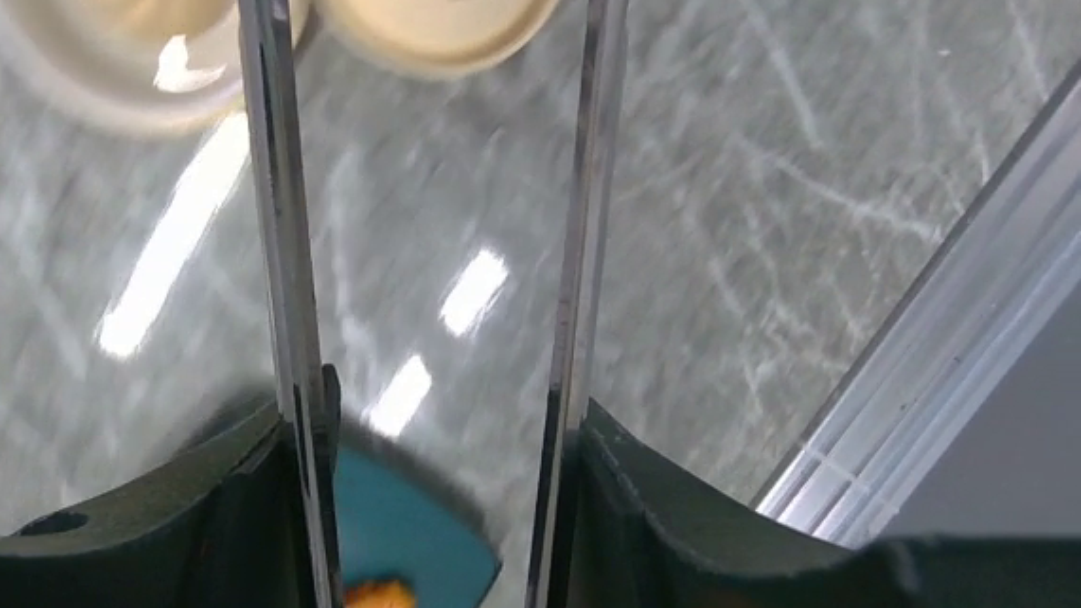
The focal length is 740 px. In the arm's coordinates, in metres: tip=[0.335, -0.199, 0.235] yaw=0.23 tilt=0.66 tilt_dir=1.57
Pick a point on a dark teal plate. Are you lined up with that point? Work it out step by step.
Dark teal plate: at (396, 531)
Where the gripper would land if lowered straight down: (382, 232)
Error right in the image ≈ 0.004 m
Error up in the image ≈ -0.158 m
Image right, in the arm's axes = (cos(yaw), sin(yaw)) = (cos(0.23), sin(0.23)) = (0.974, 0.228)
Image up, in the arm's axes = (-sin(yaw), cos(yaw)) = (-0.228, 0.974)
Move = error right × image right + error up × image up = 0.004 × (0.974, 0.228) + (-0.158) × (-0.228, 0.974) = (0.040, -0.153) m
Target = tip + move = (0.335, -0.199) + (0.040, -0.153) = (0.375, -0.352) m
Distance to move = √(0.040² + (-0.153)²) = 0.158 m
Lined up (within 0.02 m)? 0.158 ≥ 0.02, so no
